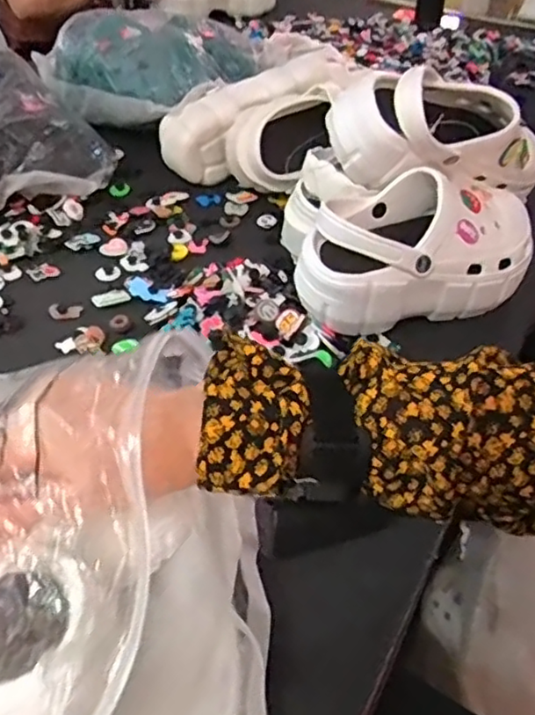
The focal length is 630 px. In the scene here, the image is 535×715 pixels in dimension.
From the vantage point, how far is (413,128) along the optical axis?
0.545 metres

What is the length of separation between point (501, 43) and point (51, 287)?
1.169 metres

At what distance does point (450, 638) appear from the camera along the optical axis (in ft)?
3.229

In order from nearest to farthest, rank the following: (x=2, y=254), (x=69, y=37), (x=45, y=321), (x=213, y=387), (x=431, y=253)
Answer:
(x=213, y=387)
(x=431, y=253)
(x=45, y=321)
(x=2, y=254)
(x=69, y=37)

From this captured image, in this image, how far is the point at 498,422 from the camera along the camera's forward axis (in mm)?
312

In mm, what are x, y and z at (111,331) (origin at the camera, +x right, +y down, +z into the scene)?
(-143, -24, 592)

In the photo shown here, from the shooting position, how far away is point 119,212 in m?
0.770

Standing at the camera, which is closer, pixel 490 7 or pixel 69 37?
pixel 69 37

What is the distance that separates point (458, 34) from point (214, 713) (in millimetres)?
1460

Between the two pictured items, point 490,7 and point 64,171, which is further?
point 490,7

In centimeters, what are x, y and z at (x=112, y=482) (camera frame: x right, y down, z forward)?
(-6.1, 4.9, 25.5)

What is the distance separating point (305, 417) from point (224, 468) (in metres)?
0.046

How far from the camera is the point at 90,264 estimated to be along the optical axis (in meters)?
0.685

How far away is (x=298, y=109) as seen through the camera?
718 millimetres

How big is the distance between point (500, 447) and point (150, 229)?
534 millimetres

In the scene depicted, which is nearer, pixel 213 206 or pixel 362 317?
pixel 362 317

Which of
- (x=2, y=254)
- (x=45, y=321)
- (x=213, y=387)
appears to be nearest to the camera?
(x=213, y=387)

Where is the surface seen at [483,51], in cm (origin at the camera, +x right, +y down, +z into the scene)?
(45.2, -63.9, 129.1)

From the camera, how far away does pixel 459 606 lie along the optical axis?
1.003 metres

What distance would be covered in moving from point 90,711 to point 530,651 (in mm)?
694

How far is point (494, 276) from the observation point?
57.9cm

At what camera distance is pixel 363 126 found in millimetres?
560

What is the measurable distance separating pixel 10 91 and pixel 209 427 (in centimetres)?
65.5
